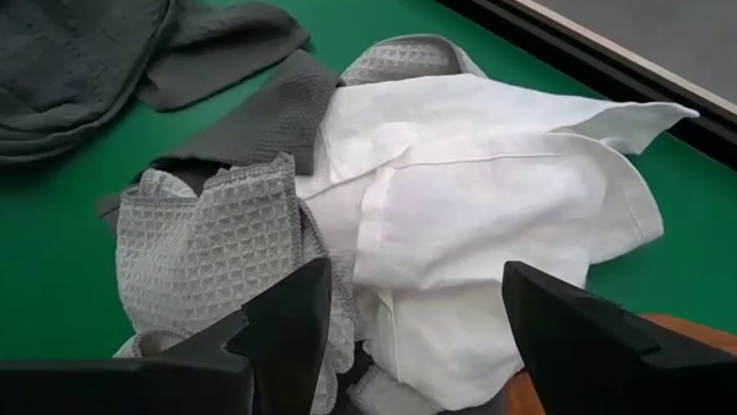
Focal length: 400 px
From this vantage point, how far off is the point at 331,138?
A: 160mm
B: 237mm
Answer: B: 237mm
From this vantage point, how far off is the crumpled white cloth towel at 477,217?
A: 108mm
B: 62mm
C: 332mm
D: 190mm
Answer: D: 190mm
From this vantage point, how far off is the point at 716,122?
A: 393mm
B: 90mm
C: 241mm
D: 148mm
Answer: C: 241mm
